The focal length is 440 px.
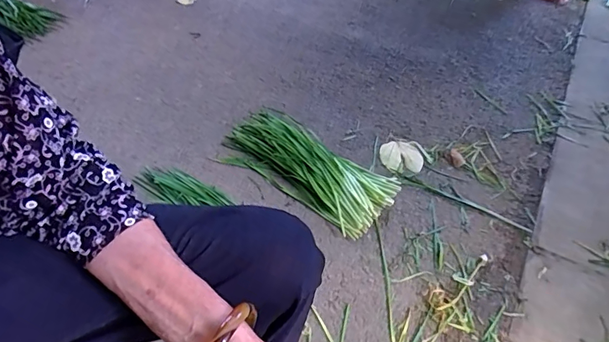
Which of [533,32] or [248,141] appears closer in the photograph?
[248,141]

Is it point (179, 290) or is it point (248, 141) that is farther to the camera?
point (248, 141)

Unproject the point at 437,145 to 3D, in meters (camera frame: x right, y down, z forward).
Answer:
(0.328, -0.062, 1.072)

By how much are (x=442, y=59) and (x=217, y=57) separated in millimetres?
698

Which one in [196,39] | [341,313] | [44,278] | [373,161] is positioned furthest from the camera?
[196,39]

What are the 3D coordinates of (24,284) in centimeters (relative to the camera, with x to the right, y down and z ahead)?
(-21.9, 8.8, 34.0)

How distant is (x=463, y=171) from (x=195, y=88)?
76.4 centimetres

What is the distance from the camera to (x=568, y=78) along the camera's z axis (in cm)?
126.6

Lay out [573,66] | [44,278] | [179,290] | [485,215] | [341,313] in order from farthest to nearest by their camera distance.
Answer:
[573,66]
[485,215]
[341,313]
[44,278]
[179,290]

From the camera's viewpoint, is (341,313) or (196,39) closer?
(341,313)

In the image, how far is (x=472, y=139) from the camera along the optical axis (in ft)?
3.562

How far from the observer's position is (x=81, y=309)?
33.8cm

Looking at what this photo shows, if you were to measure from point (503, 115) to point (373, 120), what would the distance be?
0.344 meters

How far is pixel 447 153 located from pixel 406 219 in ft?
0.786

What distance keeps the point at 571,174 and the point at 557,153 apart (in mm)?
71

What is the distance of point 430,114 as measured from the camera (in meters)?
1.174

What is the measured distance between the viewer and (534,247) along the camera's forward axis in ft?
2.887

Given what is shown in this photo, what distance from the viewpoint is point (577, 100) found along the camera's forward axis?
1.201 metres

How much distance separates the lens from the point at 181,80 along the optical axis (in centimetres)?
129.0

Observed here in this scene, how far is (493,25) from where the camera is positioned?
4.691 ft

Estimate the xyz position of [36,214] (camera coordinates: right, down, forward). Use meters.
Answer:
(-0.196, 0.032, 0.318)

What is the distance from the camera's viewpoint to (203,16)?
157.9 centimetres

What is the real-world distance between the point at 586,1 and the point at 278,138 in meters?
1.294
